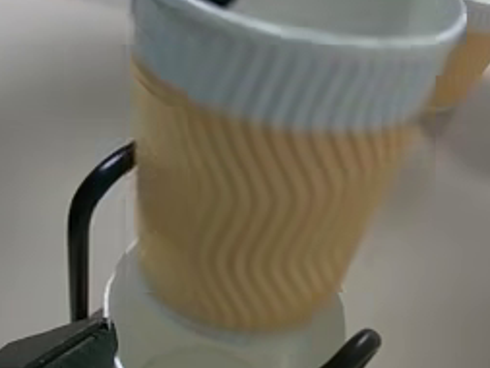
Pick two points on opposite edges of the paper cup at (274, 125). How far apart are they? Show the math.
True span ≈ 5.7 cm
Edges: (136, 125), (411, 125)
Span in pixels = 411 − 136 = 275 px
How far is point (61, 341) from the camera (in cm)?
8.8
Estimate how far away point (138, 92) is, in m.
0.156
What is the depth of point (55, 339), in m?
0.089
